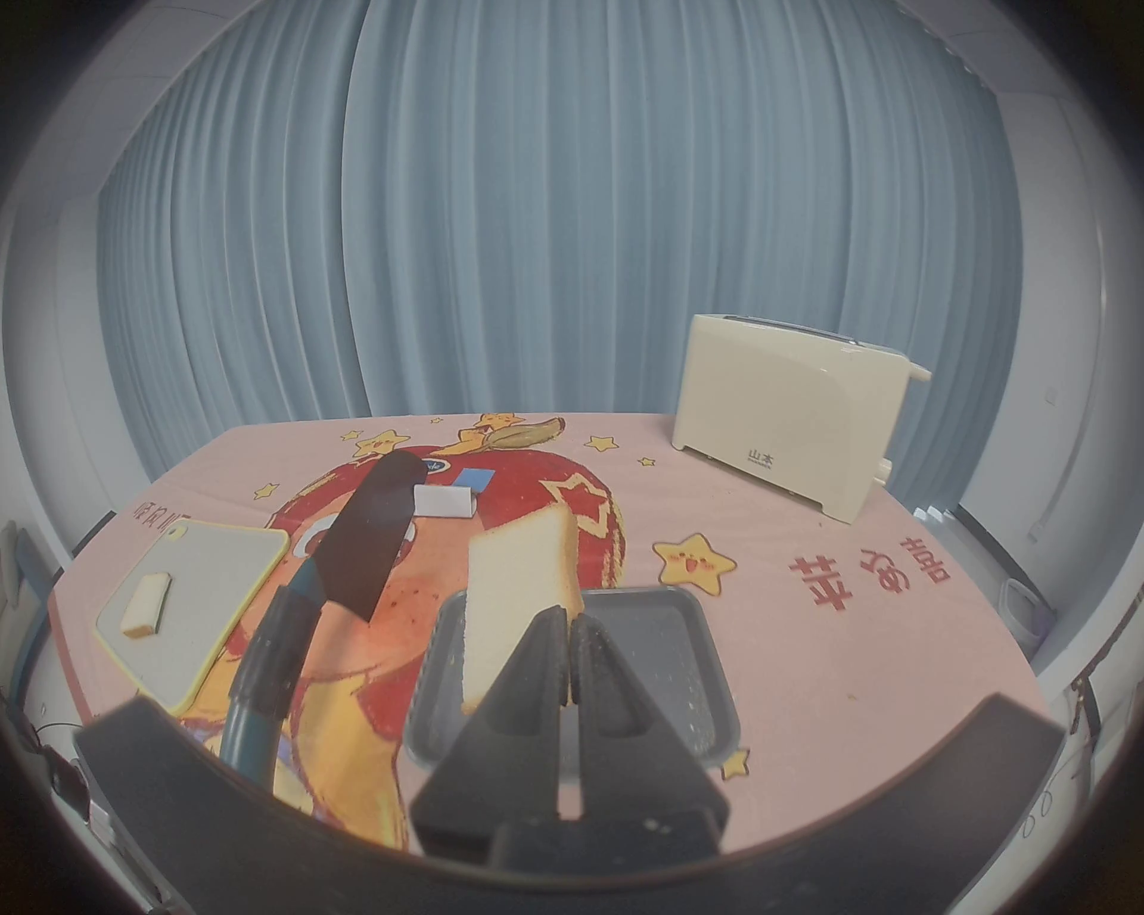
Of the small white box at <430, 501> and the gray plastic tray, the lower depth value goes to the gray plastic tray.
